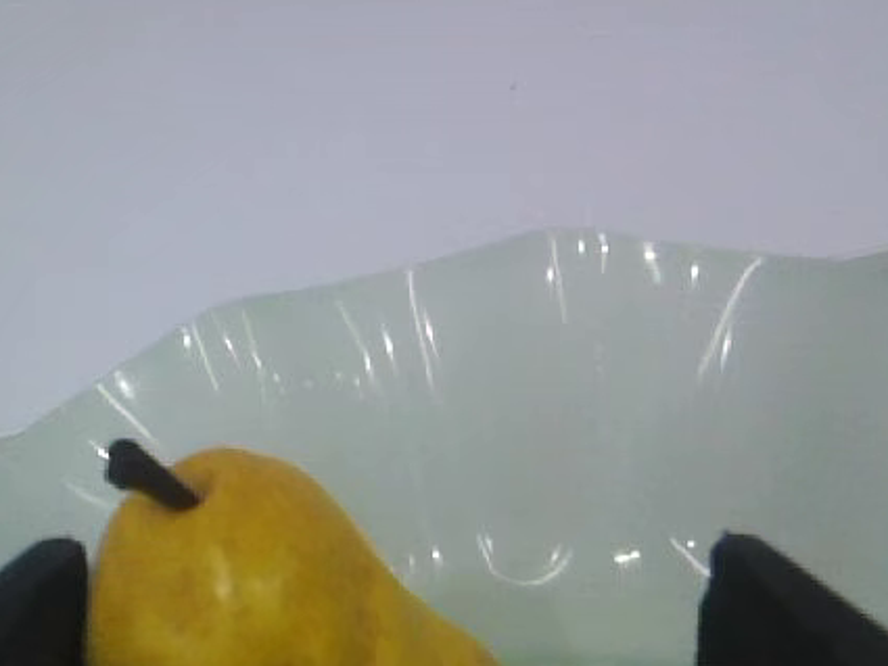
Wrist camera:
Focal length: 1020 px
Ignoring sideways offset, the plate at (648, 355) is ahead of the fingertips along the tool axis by four inches.
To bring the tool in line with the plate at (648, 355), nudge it right.
